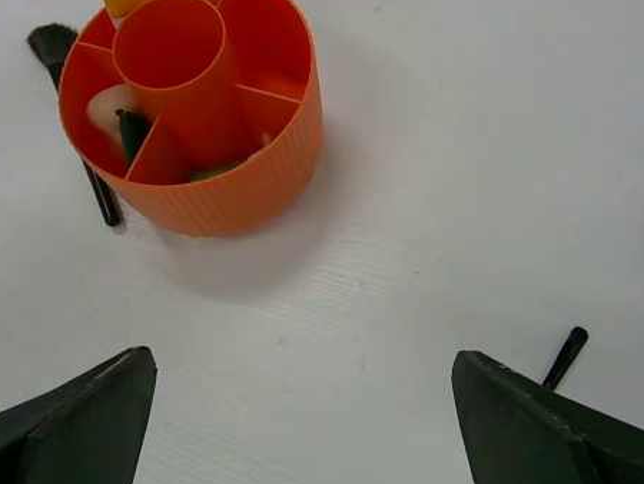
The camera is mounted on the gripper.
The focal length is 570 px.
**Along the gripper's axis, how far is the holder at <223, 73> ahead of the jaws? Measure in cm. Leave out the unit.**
19.2

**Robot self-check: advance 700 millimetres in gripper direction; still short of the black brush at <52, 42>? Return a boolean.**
false

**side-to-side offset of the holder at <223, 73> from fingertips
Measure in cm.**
4.1 to the left

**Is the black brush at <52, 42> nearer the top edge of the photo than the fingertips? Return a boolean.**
true

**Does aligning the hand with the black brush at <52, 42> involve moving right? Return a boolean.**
false

